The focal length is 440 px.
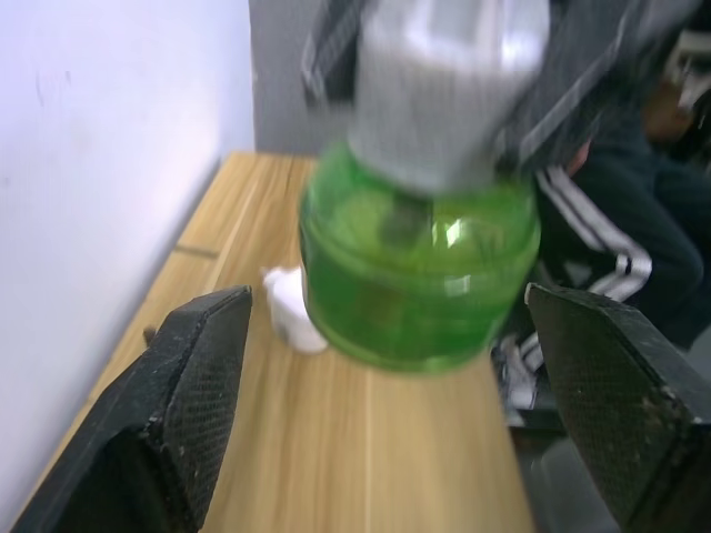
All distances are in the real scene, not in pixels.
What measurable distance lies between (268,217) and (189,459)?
42.3cm

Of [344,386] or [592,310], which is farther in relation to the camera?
[344,386]

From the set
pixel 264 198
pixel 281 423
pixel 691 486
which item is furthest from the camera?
pixel 264 198

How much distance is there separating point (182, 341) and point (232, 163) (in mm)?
525

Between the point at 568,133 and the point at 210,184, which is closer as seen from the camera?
the point at 568,133

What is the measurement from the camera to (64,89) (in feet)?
0.97

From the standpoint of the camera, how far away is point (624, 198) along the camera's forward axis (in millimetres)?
885

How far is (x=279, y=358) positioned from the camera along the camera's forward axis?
0.33 metres

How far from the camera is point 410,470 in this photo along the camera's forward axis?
10.83 inches

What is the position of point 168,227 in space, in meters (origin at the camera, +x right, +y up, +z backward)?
(-0.191, 0.039, -0.445)

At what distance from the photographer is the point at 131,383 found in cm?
6.4

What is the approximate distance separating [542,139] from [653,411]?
0.04 m

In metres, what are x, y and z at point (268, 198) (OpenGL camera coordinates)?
(-0.099, 0.077, -0.503)

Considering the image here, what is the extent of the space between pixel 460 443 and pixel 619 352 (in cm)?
24.7

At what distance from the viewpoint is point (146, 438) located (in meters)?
0.06

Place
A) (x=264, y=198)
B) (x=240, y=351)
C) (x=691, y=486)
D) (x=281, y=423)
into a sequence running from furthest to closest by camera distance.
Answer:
(x=264, y=198) > (x=281, y=423) > (x=240, y=351) > (x=691, y=486)

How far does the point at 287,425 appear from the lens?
29.2cm

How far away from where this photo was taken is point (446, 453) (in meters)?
0.29

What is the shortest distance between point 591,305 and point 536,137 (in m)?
0.04

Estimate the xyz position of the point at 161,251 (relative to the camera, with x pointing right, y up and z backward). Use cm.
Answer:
(-19.2, 1.4, -43.3)

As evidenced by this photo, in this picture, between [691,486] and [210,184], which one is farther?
[210,184]

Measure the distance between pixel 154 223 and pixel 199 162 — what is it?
13.0cm

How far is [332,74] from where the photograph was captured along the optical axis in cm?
7.0
